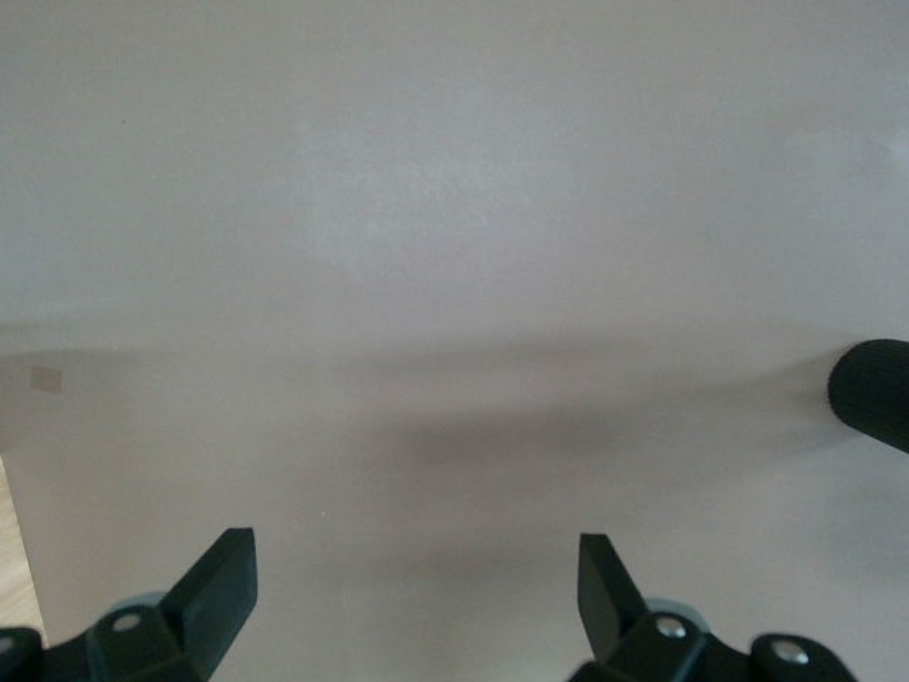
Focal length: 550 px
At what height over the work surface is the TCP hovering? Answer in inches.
14.6 inches
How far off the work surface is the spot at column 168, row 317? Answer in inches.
0.0 inches
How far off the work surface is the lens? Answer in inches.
20.6 inches
